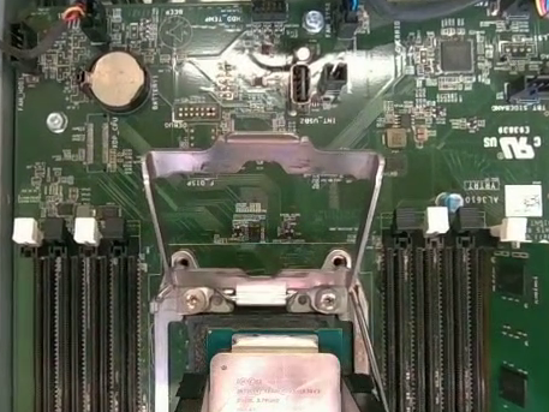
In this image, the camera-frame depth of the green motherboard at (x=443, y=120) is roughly 17.5 cm.
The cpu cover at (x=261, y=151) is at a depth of 17.2 cm.
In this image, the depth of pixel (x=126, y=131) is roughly 17.1 cm.
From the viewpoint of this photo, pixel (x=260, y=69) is 17.4 cm away.
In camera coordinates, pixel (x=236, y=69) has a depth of 17.4 cm.
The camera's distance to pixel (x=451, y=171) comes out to 17.4 cm.
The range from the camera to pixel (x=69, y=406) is 16.5 cm.
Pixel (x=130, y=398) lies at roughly 16.6 cm from the camera.
